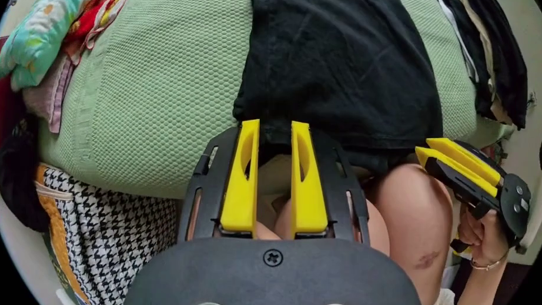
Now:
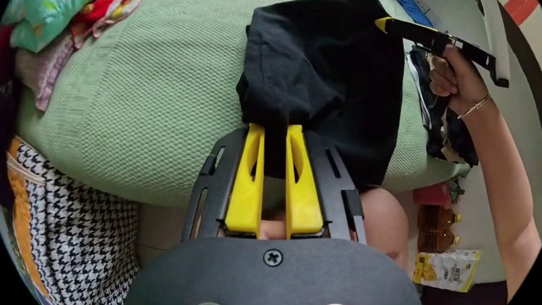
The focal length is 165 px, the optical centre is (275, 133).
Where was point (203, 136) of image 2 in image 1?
[201, 120]
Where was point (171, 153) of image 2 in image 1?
[172, 145]
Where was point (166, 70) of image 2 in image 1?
[156, 57]
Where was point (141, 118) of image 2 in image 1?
[139, 114]
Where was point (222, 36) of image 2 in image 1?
[209, 3]
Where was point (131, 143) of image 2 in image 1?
[134, 142]
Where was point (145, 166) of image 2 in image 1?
[150, 163]
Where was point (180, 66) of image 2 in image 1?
[169, 48]
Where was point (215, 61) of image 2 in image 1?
[205, 32]
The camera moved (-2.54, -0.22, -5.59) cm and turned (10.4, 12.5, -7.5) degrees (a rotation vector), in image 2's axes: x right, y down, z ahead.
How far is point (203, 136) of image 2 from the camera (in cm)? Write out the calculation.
In image 1: (201, 120)
Lens distortion: small
Corrected for the turn = (201, 120) rotated by (-10.4, -12.5, 7.5) degrees = (153, 137)
Parallax in x = 153 − 203 = -50 px
Pixels from centre = 153 − 275 = -122 px
Depth = (focal length × move right − pixels from centre × move ahead) ÷ parallax = (165 × (-2.54) − (-122) × (-5.59)) ÷ (-50) = (-419.1 − 681.98) ÷ (-50) = -1101.08 ÷ (-50) = 22.0 cm
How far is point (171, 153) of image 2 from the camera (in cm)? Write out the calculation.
In image 1: (172, 145)
Lens distortion: too large to triangulate
Depth by eye ≈ 20.8 cm
